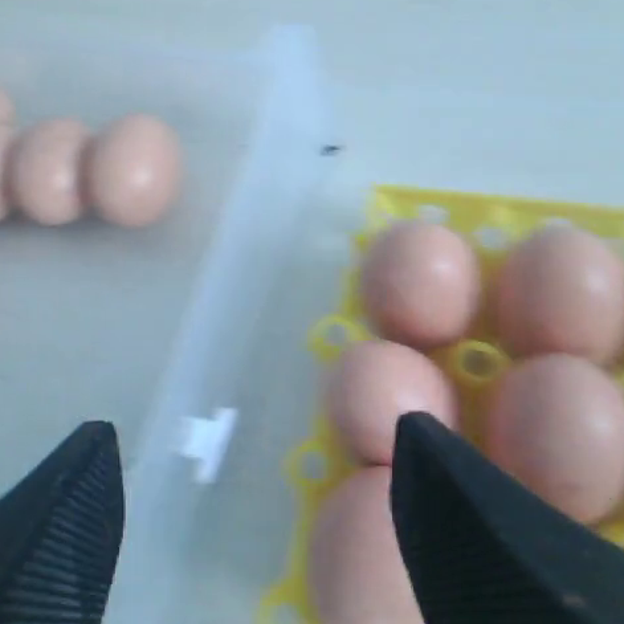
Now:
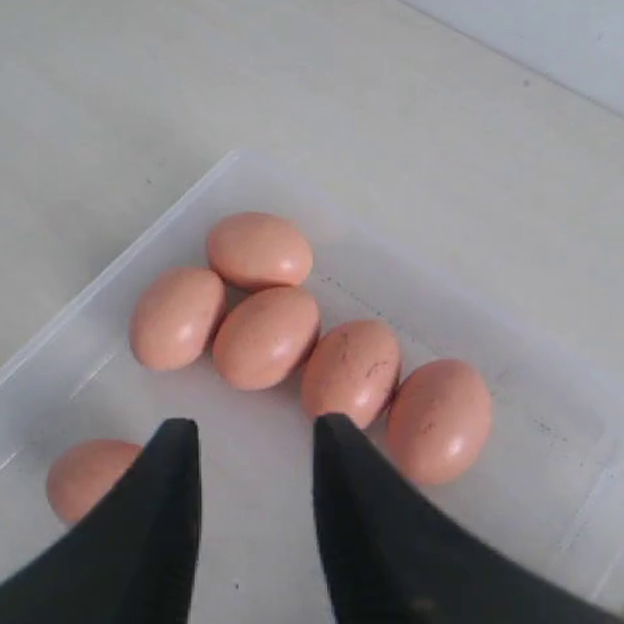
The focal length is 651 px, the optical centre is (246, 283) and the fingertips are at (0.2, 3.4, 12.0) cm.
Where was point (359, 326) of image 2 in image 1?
[47, 123]
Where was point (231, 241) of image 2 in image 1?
out of view
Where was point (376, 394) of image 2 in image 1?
[69, 169]
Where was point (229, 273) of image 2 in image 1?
out of view
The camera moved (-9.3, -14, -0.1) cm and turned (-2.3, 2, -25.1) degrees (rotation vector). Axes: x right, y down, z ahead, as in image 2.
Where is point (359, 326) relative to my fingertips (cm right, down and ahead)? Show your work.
Same point in image 1: (47, 123)
Lens distortion: small
Corrected for the turn = (47, 123) rotated by (2.3, -2, 25.1) degrees = (115, 18)
Shift in y = 18 - 326 = -308 px
Pixels from centre = 18 - 283 = -265 px
Depth = (focal length × move down - pixels from centre × move ahead) / shift = (651 × (-14) - (-265) × (-0.1)) / (-308) = (-9114 - 26.5) / (-308) = -9140.5 / (-308) = 29.7 cm
Right of the camera = (x - centre x) × depth / focal length = (359 - 246) × 29.7 / 651 = 5.2 cm
Down from the camera = (y - centre y) × depth / focal length = (326 - 283) × 29.7 / 651 = 2.0 cm
Offset = (right, down, depth) - fingertips = (5.2, 2.0, 29.7) - (0.2, 3.4, 12.0) = (5.0, -1.4, 17.7) cm
Between the fingers? no
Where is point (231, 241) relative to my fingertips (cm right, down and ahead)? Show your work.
Same point in image 1: out of view, so can't triangulate
Depth ≈ 33.2 cm
Right of the camera = (x - centre x) × depth / focal length = (231 - 246) × 33.2 / 651 = -0.8 cm
Down from the camera = (y - centre y) × depth / focal length = (241 - 283) × 33.2 / 651 = -2.1 cm
Offset = (right, down, depth) - fingertips = (-0.8, -2.1, 33.2) - (0.2, 3.4, 12.0) = (-1.0, -5.5, 21.2) cm
Between the fingers? no
